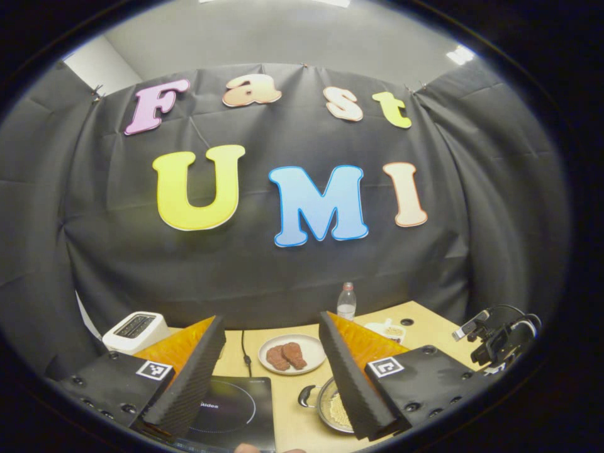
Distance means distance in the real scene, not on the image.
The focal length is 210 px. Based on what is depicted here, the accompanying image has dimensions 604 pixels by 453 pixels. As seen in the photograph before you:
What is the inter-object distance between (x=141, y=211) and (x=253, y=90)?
2.341ft

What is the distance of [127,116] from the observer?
505mm

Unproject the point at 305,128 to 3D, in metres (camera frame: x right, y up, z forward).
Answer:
(0.028, 0.415, 0.674)

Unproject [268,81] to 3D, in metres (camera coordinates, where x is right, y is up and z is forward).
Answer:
(-0.108, 0.729, 0.658)

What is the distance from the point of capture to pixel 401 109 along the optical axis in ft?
2.617

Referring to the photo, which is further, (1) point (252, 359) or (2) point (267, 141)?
(2) point (267, 141)

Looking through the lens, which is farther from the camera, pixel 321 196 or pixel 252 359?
pixel 321 196

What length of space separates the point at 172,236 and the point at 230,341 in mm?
466

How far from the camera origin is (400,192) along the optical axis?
73.6cm

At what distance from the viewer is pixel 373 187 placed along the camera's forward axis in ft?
2.342

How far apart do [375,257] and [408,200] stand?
0.981ft

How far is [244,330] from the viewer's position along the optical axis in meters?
0.644

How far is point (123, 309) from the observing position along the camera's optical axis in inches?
19.61

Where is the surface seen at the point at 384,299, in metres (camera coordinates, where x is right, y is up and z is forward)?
(0.351, -0.329, 0.727)

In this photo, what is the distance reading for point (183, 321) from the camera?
57.7cm

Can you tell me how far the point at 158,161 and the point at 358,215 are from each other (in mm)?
754

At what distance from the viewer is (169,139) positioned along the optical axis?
567 millimetres

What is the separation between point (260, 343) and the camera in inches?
22.17

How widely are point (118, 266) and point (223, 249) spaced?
0.441m

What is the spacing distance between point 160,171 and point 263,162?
375mm
